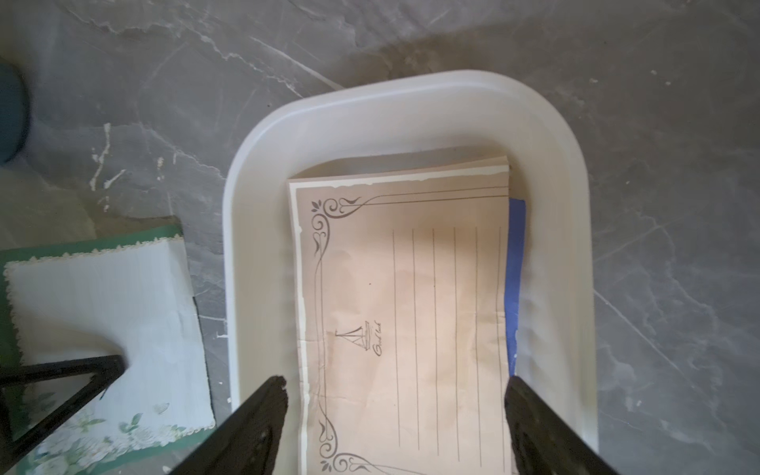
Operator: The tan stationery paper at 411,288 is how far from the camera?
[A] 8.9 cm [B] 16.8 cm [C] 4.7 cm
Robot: B
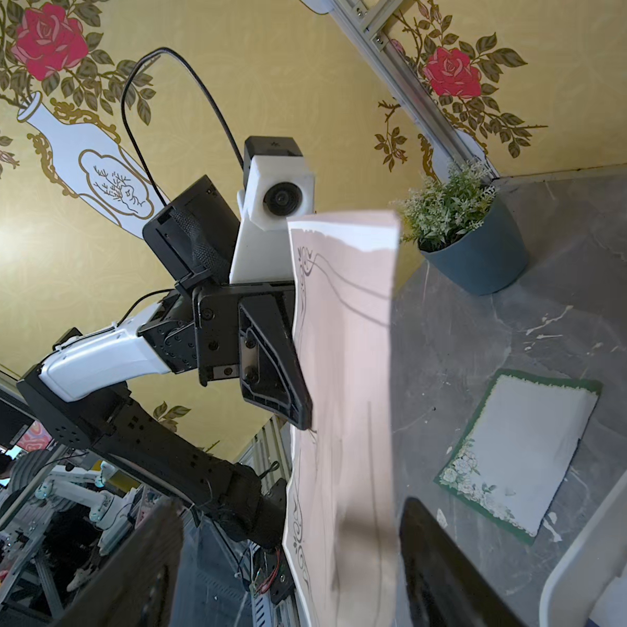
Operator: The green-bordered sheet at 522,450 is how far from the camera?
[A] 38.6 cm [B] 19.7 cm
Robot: A
